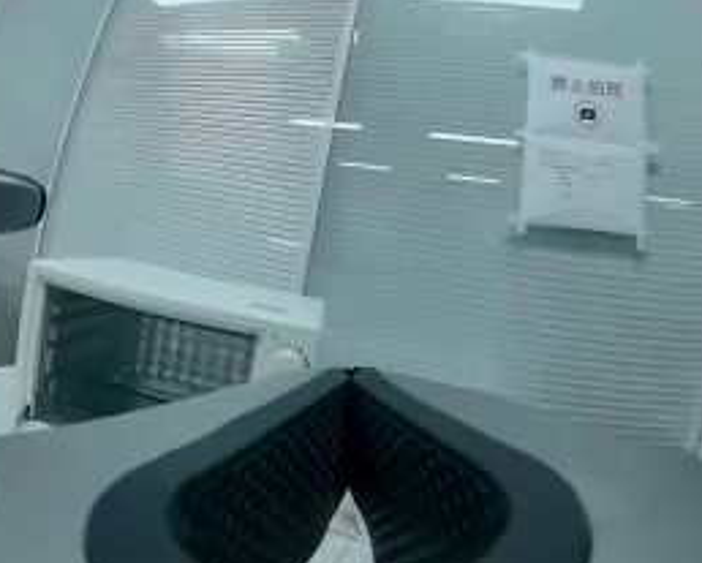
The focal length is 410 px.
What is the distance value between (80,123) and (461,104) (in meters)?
1.359

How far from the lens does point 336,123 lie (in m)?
1.047

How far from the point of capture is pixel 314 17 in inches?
41.62

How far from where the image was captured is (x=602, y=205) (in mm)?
885

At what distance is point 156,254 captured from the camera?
1199mm

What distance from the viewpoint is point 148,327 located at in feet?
2.464

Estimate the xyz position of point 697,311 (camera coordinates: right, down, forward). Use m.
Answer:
(0.838, 0.118, 0.848)

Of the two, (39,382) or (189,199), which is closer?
(39,382)

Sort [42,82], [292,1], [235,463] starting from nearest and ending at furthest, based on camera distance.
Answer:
[235,463], [292,1], [42,82]

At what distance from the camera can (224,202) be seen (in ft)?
3.727

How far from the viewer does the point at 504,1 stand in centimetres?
91.7

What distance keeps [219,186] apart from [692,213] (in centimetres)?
127.4

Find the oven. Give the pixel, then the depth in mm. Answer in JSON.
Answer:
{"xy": [164, 335], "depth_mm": 753}

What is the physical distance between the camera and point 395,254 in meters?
1.024

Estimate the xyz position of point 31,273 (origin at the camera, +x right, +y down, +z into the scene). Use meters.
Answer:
(-0.438, 0.010, 0.494)

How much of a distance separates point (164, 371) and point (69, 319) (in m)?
0.226

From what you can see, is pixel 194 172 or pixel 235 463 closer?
pixel 235 463

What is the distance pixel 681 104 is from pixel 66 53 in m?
2.200
